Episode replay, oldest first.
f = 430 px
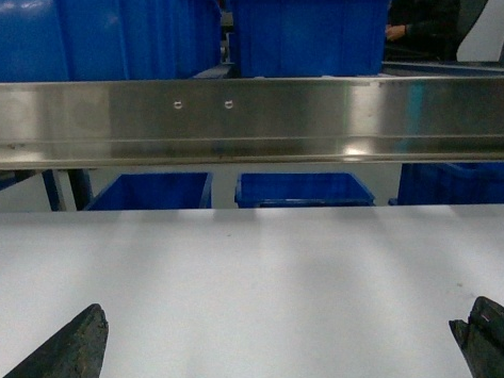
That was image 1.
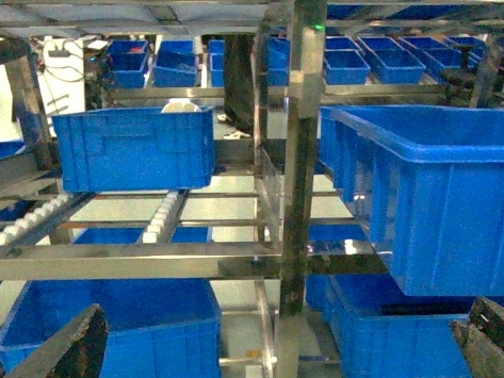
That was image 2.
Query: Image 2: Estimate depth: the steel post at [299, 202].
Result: 23.0 inches.
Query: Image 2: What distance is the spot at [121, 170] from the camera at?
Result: 35.7 inches.
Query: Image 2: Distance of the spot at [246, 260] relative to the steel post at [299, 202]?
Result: 4.7 inches.
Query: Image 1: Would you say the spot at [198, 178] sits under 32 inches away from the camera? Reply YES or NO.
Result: NO.
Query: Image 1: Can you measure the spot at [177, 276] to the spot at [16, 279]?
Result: 6.8 inches.
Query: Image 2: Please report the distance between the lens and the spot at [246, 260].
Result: 24.6 inches.
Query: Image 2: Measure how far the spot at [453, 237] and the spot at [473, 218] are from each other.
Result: 1.1 inches.
